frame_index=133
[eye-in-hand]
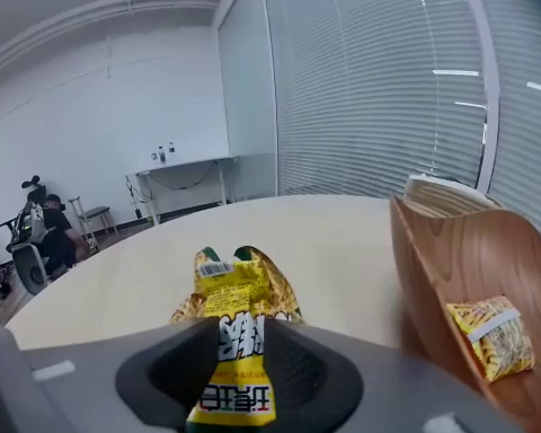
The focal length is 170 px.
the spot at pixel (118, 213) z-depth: 1666 mm
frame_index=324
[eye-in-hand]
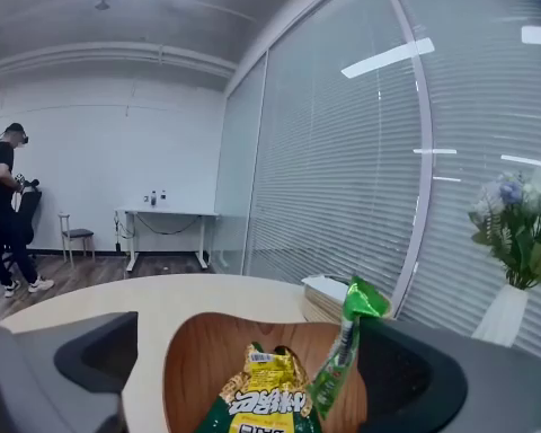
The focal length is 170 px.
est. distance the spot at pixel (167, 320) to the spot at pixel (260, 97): 1595 mm
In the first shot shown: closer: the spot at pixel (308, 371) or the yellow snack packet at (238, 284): the spot at pixel (308, 371)
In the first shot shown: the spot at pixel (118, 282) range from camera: 144 mm
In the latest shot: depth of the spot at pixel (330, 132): 745 mm
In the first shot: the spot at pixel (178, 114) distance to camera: 1662 mm
